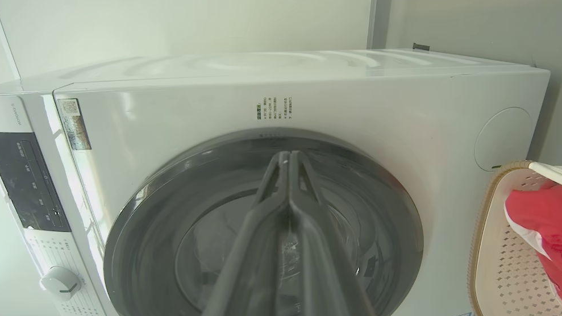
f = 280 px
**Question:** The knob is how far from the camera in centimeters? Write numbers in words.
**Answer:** forty-six centimetres

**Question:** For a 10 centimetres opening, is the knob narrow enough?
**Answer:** yes

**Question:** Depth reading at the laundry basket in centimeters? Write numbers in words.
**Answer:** forty-six centimetres

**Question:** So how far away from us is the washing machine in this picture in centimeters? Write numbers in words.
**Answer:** thirty-nine centimetres

